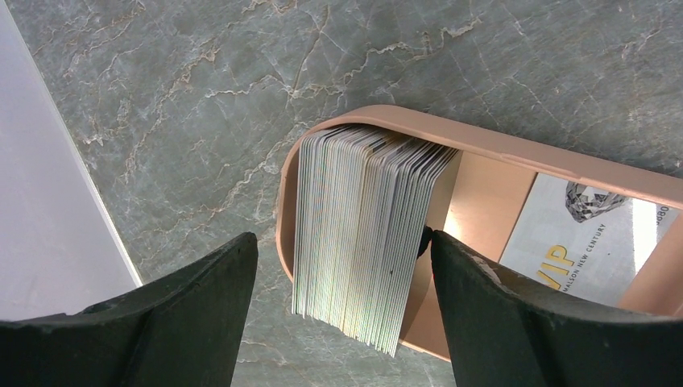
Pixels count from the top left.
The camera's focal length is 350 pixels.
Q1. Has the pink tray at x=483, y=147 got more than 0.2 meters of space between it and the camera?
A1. No.

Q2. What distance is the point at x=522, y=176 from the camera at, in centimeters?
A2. 15.4 centimeters.

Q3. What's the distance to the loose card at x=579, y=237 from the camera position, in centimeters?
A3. 15.5 centimeters.

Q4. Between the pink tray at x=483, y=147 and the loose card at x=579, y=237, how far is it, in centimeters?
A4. 7.5 centimeters.

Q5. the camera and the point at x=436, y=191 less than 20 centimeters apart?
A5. Yes.

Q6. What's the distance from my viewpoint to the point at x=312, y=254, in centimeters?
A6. 14.2 centimeters.

